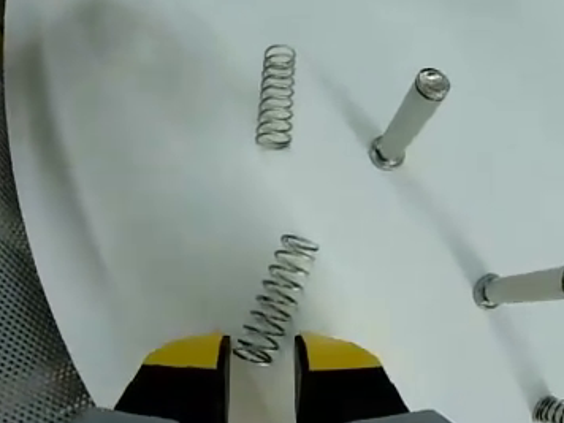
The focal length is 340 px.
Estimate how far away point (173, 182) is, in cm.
15.0
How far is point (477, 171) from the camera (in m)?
0.140
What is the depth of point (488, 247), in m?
0.128
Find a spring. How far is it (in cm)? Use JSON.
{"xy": [278, 293], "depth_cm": 13.1}
